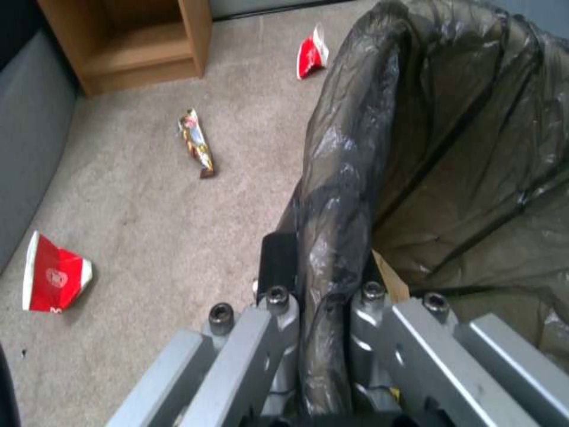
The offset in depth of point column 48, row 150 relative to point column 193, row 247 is 14.9 cm.
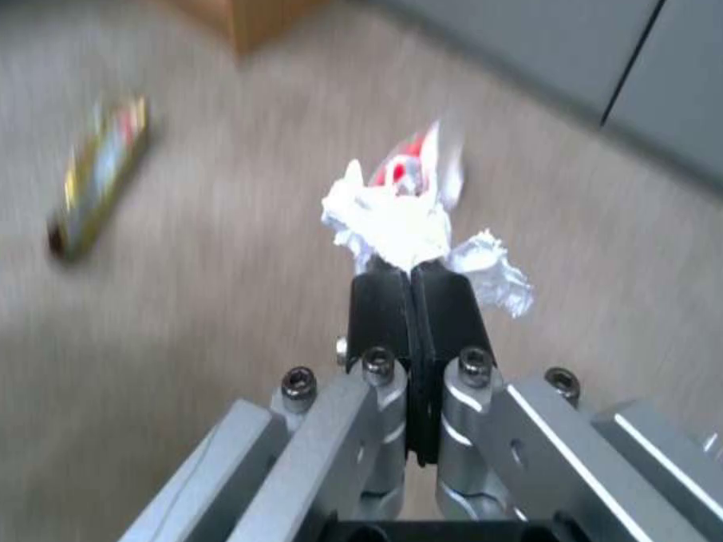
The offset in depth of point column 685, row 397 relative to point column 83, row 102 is -16.1 cm.
